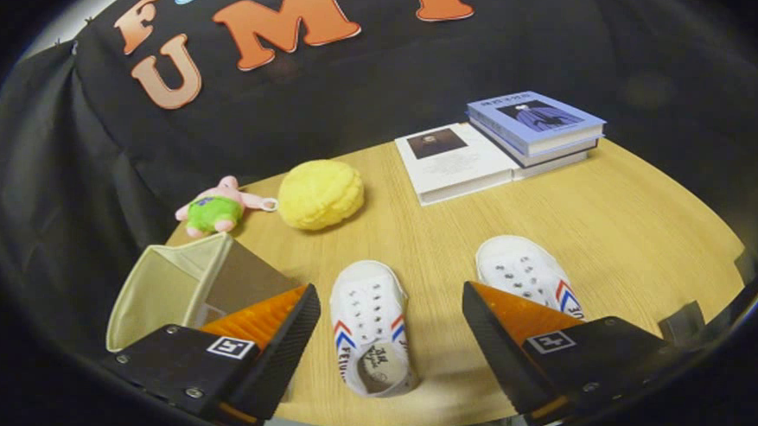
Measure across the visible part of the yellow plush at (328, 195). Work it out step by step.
True size ≈ 13.9 cm
Endpoints: (278, 195), (363, 195)
Apparent size = 363 - 278 = 85 px
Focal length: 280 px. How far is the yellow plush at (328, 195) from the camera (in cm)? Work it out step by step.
Distance from the camera = focal length · true size / apparent size = 280 · 13.9 / 85 = 45.8 cm
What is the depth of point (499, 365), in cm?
8.5
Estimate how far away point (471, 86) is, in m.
0.76
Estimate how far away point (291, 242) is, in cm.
47.9
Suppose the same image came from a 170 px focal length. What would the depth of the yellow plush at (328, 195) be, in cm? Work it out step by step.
Distance from the camera = focal length · true size / apparent size = 170 · 13.9 / 85 = 27.8 cm
